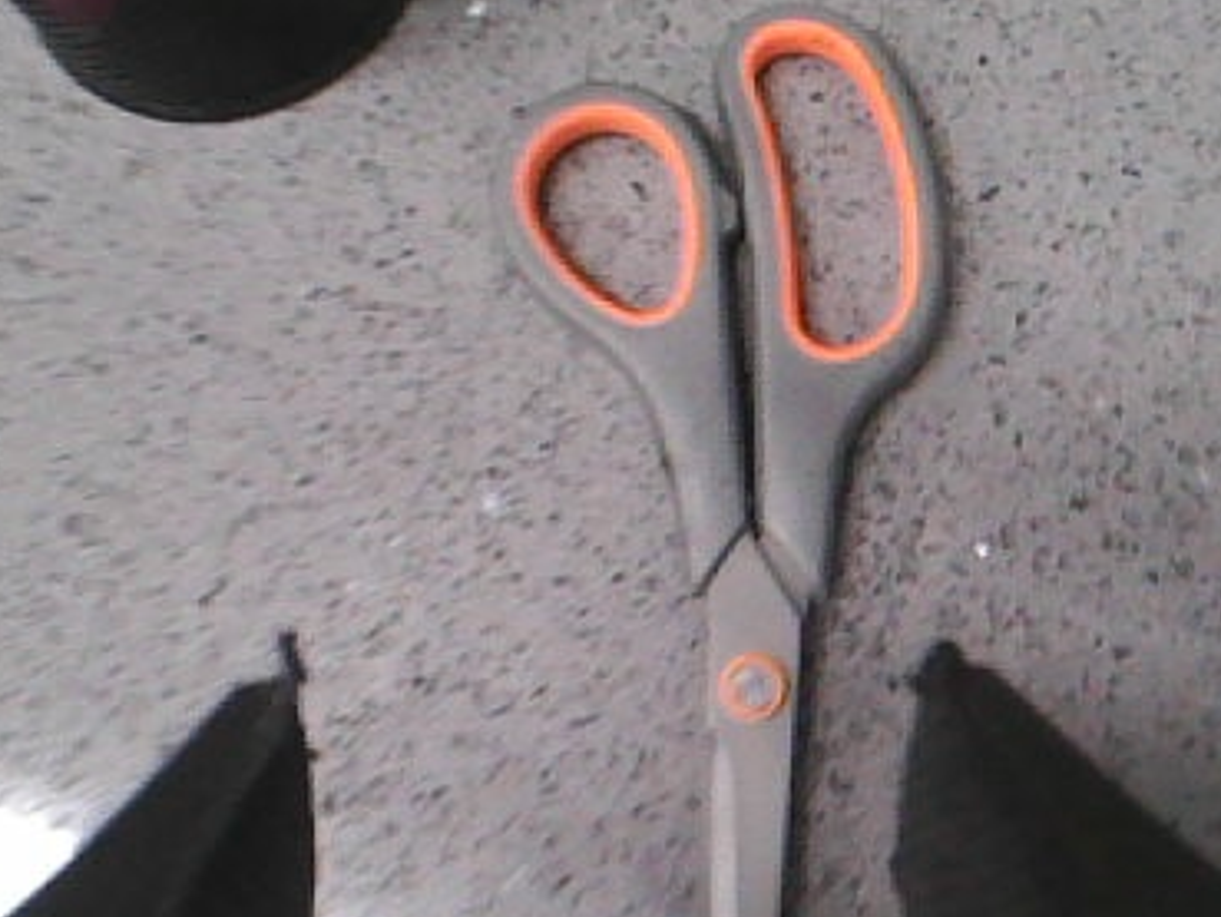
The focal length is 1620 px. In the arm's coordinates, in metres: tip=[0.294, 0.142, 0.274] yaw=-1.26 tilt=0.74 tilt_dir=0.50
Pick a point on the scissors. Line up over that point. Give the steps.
Scissors: pixel (762, 402)
Going straight down, the gripper lands at: (795, 885)
Offset right in the image ≈ 0.002 m
Offset up in the image ≈ 0.075 m
Image right, in the arm's axes = (cos(yaw), sin(yaw)) = (cos(-1.26), sin(-1.26)) = (0.306, -0.952)
Image up, in the arm's axes = (-sin(yaw), cos(yaw)) = (0.952, 0.306)
Move = offset right * image right + offset up * image up = 0.002 * (0.306, -0.952) + 0.075 * (0.952, 0.306) = (0.072, 0.021) m
New position = tip + move = (0.294, 0.142) + (0.072, 0.021) = (0.366, 0.163) m
Distance to move = sqrt(0.072^2 + 0.021^2) = 0.075 m
Lined up to begin with (within 0.02 m)? 0.075 >= 0.02, so no
